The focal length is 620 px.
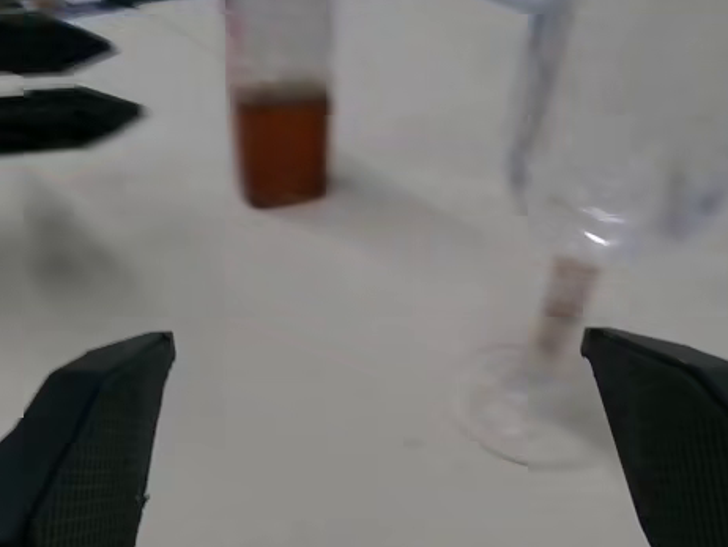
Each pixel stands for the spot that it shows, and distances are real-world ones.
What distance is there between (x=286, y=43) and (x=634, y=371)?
27.1 cm

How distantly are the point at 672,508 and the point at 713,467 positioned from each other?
0.01 meters

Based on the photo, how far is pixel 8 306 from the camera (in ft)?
0.96

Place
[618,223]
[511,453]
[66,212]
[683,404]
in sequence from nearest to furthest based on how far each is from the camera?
[683,404]
[618,223]
[511,453]
[66,212]

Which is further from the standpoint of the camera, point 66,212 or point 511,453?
point 66,212

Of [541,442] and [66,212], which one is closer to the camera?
[541,442]

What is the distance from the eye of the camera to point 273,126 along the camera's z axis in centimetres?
34.1

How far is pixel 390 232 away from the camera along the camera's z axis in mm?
365

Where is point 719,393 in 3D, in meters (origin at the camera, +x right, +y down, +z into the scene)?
(0.041, 0.014, 0.075)

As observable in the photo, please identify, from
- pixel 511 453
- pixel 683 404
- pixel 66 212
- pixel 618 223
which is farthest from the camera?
pixel 66 212

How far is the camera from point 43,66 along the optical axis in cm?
30.7

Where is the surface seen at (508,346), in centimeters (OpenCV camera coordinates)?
(6.7, 3.4, 29.6)

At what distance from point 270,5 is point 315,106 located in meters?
0.06

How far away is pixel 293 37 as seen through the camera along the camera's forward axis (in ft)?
1.04

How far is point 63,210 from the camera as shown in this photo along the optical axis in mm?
358

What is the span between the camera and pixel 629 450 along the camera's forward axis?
0.09 meters

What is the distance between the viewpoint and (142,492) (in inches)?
3.44

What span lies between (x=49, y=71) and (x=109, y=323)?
0.447 ft

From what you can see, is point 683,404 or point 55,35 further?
point 55,35

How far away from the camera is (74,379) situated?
0.240ft

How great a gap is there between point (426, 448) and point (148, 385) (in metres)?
0.18

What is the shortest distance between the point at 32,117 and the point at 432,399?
0.21m

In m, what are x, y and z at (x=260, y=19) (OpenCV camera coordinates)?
(-0.051, -0.124, 0.305)
